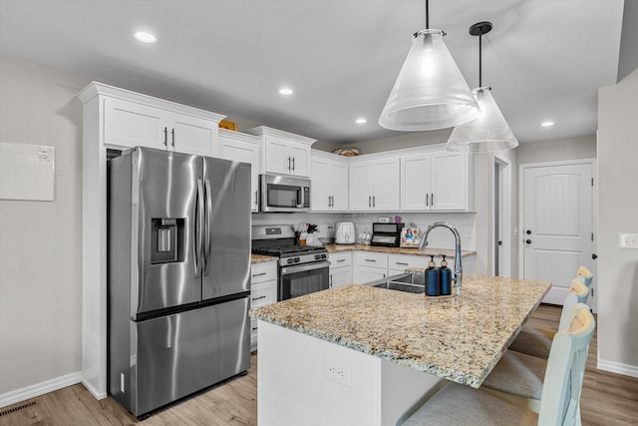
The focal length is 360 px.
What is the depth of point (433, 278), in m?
1.81
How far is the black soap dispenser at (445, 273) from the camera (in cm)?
183.4
